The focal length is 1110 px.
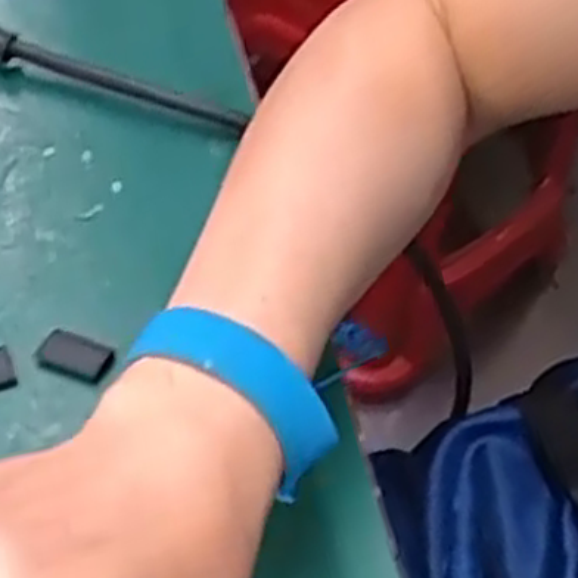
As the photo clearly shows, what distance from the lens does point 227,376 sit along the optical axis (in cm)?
28.7

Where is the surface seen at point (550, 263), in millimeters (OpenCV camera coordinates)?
(326, -32, 1424)

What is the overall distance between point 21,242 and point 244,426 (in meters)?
0.19

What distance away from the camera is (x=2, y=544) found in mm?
225

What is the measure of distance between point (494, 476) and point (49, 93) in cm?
25.9

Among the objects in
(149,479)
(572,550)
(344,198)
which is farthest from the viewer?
(572,550)

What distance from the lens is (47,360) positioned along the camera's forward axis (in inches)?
15.57

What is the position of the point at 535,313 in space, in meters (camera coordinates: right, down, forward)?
(0.311, 0.031, 1.436)

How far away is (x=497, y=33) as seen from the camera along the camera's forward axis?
1.283 feet

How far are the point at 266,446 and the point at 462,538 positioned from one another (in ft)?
0.77

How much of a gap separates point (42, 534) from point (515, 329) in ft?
4.09

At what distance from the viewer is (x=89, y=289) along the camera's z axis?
0.41 meters

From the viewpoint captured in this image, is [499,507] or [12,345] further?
[499,507]

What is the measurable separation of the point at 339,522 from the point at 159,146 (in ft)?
0.59

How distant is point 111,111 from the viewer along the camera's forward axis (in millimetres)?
472

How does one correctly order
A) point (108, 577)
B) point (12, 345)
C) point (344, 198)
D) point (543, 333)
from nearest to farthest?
1. point (108, 577)
2. point (344, 198)
3. point (12, 345)
4. point (543, 333)

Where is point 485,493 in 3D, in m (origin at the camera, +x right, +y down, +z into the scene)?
(0.086, 0.090, 0.500)

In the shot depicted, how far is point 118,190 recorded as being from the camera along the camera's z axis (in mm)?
447

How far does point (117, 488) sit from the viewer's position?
9.89 inches

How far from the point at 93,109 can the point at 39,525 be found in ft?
0.89

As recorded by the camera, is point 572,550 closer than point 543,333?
Yes

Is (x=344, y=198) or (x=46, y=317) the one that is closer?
(x=344, y=198)

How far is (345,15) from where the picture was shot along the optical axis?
420 mm
